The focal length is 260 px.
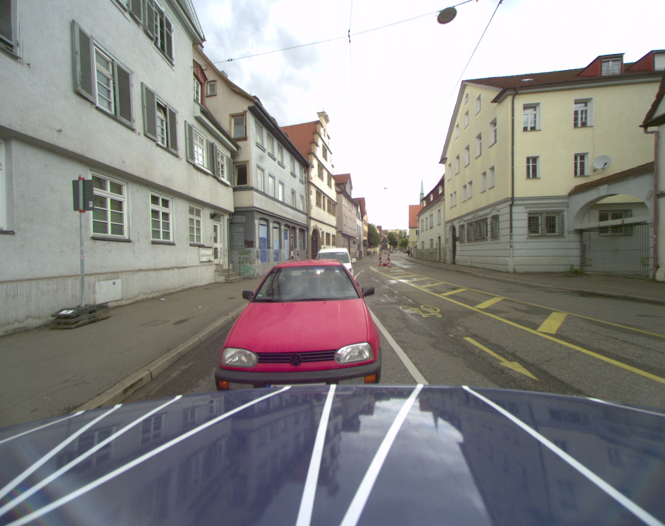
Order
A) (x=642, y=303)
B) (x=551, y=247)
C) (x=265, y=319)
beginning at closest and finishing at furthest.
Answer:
(x=265, y=319), (x=642, y=303), (x=551, y=247)

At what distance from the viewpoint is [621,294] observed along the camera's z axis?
25.1ft

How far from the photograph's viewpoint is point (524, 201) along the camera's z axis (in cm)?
1618

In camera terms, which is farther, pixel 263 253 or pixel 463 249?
pixel 463 249

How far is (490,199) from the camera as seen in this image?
16.4m

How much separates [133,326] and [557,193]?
1905 cm

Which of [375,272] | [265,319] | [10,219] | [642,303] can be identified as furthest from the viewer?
[375,272]

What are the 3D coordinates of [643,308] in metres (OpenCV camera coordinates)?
(7.77, 1.14, 6.43)

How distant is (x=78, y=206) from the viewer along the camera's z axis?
5204 millimetres

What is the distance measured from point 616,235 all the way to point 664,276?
2356 millimetres

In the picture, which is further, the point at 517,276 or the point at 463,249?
the point at 463,249

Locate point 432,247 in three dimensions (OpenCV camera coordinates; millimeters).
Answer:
(9282, -1495, 23928)

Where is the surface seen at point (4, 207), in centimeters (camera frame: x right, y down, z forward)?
(-591, -100, 463)

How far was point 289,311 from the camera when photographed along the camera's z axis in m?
3.29

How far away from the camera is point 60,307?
548cm

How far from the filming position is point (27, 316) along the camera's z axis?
4.90 metres

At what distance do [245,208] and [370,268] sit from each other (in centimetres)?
910

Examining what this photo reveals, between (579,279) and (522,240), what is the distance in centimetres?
641

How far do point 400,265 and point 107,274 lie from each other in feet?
59.5

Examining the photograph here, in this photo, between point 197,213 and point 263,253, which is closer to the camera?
point 197,213

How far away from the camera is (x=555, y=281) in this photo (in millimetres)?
10568

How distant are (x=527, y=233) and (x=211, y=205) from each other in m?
18.4

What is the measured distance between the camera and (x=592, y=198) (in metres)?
11.7
